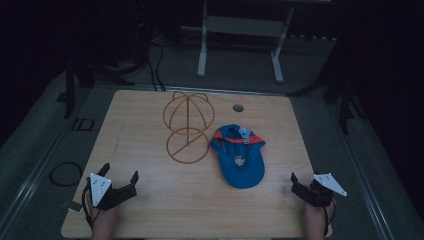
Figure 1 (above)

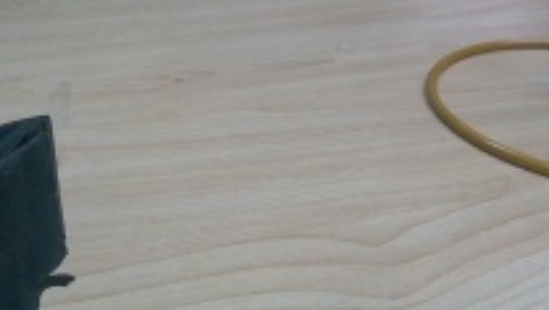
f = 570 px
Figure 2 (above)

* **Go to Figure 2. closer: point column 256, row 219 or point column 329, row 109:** point column 256, row 219
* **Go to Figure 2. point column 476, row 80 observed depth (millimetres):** 320
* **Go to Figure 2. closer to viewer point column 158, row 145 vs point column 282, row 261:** point column 282, row 261
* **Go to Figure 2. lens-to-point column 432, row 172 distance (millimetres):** 244
